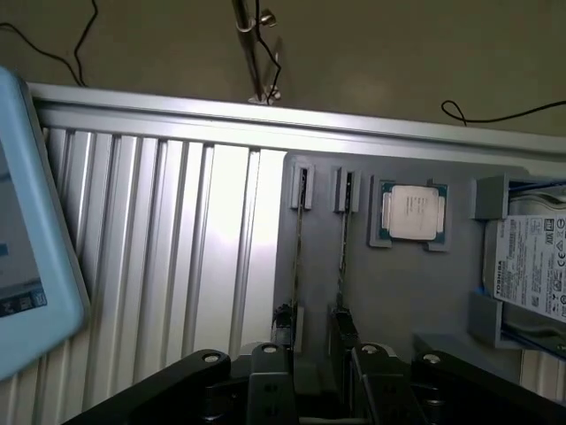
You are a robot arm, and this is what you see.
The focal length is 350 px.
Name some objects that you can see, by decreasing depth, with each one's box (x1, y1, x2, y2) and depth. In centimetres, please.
1. gray plastic tray: [274, 154, 526, 375]; 28.3 cm
2. light blue tablet: [0, 67, 88, 380]; 25.4 cm

